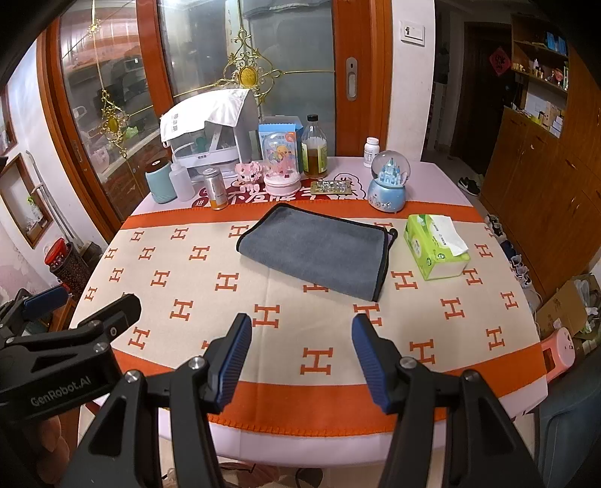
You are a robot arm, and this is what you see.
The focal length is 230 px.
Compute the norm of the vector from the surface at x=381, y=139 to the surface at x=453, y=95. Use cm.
278.9 centimetres.
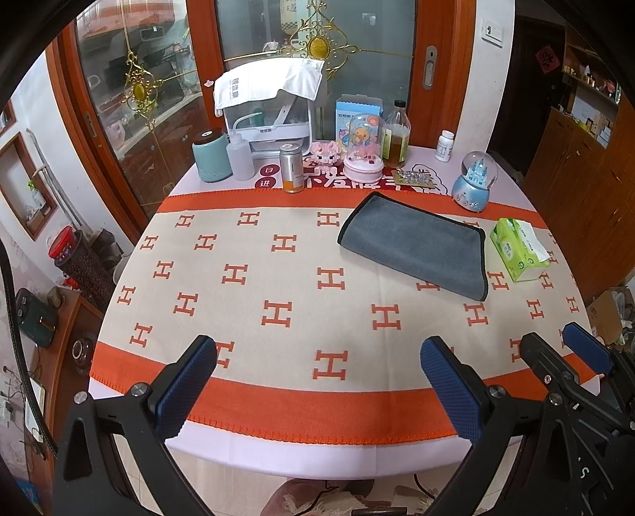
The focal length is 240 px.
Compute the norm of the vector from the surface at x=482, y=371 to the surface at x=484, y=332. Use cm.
7.1 centimetres.
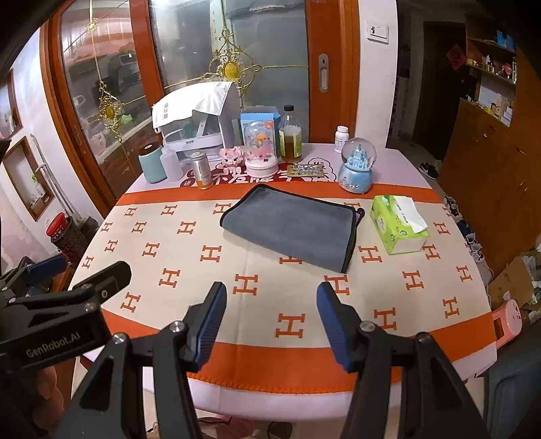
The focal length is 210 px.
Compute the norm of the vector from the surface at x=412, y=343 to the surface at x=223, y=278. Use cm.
37.0 centimetres.
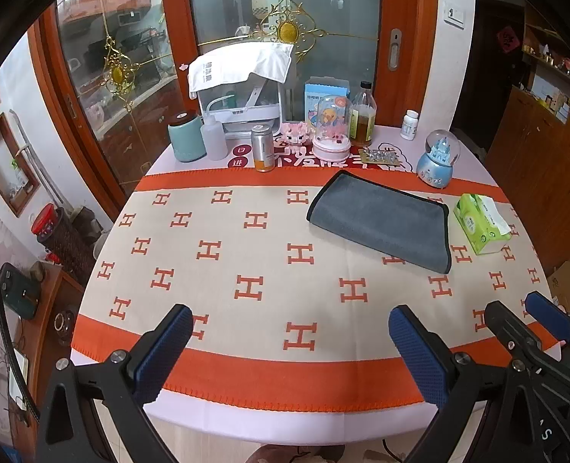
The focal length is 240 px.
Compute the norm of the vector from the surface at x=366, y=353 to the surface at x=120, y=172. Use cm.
138.8 centimetres.
